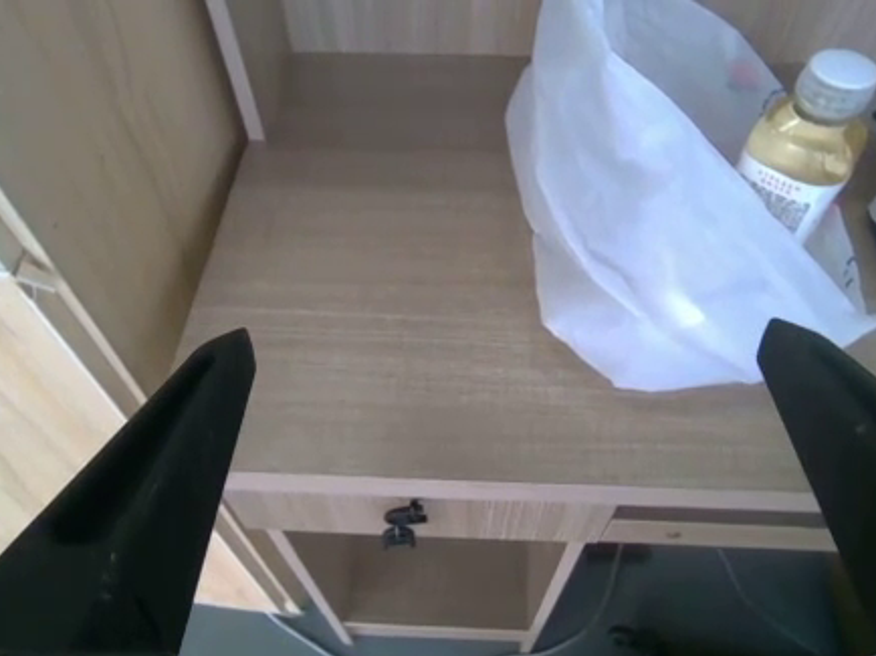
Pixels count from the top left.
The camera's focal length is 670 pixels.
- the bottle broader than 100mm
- nope
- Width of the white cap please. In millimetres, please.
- 39mm
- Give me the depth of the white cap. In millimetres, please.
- 366mm
